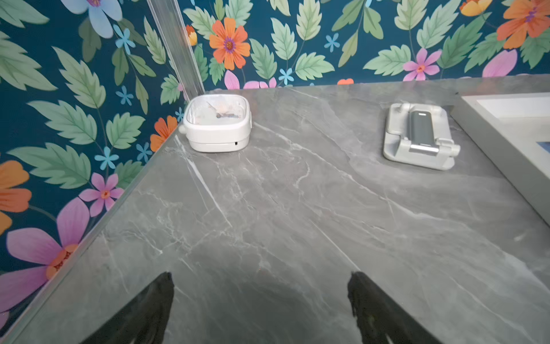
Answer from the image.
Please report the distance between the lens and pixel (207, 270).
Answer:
0.171 metres.
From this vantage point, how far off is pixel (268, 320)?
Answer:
0.141 metres.
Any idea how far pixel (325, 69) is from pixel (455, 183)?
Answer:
0.317 metres.
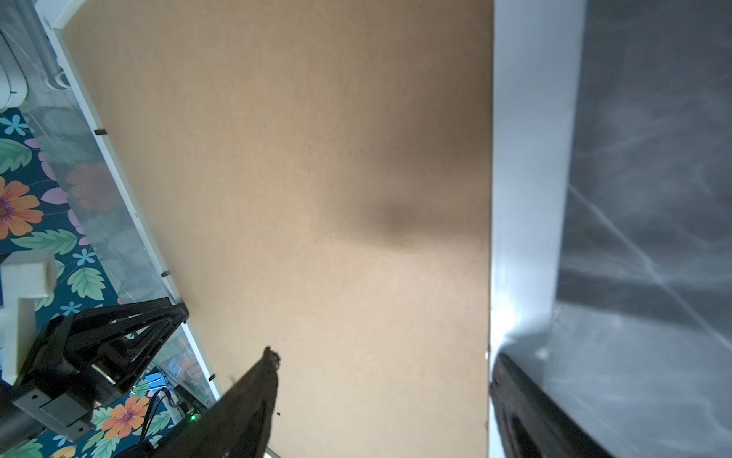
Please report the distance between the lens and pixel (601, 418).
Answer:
0.111 metres.
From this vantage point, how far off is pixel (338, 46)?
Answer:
0.090 metres.
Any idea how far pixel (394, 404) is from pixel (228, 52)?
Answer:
0.191 metres.
